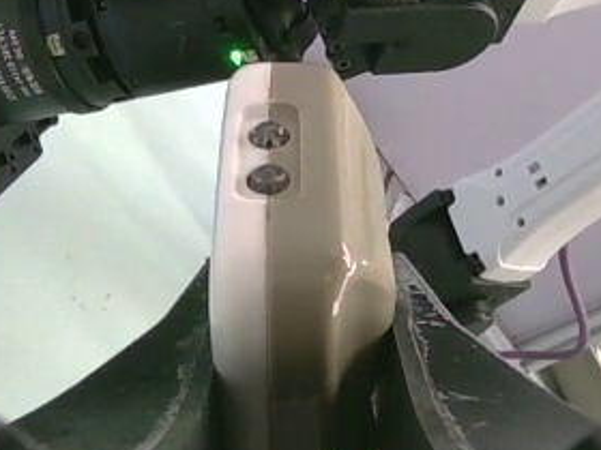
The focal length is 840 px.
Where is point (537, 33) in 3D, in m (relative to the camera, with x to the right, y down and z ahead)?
(0.227, -0.184, 0.783)

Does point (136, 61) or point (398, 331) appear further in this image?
point (136, 61)

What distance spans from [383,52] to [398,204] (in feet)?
1.964

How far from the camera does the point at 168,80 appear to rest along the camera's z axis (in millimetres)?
268

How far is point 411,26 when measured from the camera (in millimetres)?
243

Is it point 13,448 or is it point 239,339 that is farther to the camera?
point 239,339

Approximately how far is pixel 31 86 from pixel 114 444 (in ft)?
0.723

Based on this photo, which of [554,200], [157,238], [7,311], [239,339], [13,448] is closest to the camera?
[13,448]

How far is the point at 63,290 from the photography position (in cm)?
43.4

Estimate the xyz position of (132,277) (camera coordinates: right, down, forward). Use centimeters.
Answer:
(-9.5, 2.9, 48.2)

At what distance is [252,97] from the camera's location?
0.112 meters

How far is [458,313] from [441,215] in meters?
0.062

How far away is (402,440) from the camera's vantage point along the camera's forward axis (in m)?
0.096

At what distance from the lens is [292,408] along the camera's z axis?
0.096 meters

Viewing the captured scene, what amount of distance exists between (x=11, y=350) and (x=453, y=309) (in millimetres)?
267

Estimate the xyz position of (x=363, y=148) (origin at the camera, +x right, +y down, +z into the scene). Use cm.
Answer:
(0.9, -1.0, 11.3)

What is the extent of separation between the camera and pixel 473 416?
0.262 feet

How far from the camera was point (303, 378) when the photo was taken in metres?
0.095

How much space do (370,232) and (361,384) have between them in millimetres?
19

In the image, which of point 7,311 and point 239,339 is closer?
point 239,339

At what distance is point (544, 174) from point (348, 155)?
1.293 feet

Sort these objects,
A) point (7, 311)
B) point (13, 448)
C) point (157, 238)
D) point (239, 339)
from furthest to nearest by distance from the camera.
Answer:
point (157, 238)
point (7, 311)
point (239, 339)
point (13, 448)

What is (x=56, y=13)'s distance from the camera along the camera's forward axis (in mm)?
258
